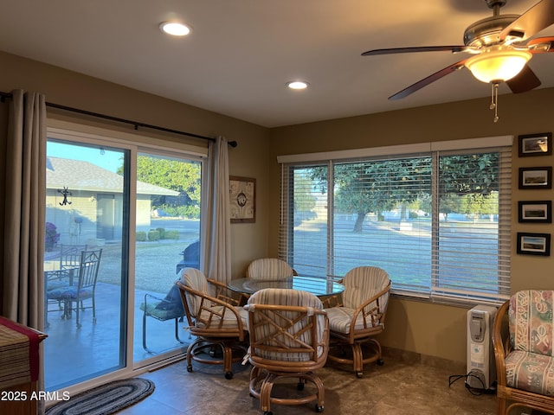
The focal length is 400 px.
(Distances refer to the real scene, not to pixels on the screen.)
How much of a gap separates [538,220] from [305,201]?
2345mm

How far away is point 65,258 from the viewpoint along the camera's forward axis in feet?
10.2

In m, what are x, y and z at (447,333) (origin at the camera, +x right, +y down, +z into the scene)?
(1.59, 1.18, 3.72)

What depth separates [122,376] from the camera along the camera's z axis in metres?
3.42

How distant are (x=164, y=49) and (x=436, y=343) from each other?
345 cm

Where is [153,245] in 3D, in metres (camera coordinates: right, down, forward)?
(-1.17, 0.37, 3.80)

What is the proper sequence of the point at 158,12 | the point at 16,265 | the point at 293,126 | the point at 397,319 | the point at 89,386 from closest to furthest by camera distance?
1. the point at 158,12
2. the point at 16,265
3. the point at 89,386
4. the point at 397,319
5. the point at 293,126

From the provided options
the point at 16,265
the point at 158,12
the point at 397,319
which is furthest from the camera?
the point at 397,319

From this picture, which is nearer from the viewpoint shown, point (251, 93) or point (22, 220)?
point (22, 220)

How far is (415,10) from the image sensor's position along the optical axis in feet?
6.75

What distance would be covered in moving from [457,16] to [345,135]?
2311 millimetres

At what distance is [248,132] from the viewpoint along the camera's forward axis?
473 cm

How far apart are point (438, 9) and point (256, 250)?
11.0 feet

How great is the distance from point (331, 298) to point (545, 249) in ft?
6.59

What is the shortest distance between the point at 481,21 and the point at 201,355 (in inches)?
141

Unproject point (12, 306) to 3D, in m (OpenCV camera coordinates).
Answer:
(-1.70, 0.64, 2.57)

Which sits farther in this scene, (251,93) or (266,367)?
(251,93)

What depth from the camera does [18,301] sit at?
2.63 metres

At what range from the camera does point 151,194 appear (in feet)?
12.3

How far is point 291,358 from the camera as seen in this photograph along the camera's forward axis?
8.87ft

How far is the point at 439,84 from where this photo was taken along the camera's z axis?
3.21 m

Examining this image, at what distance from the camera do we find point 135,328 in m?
3.69
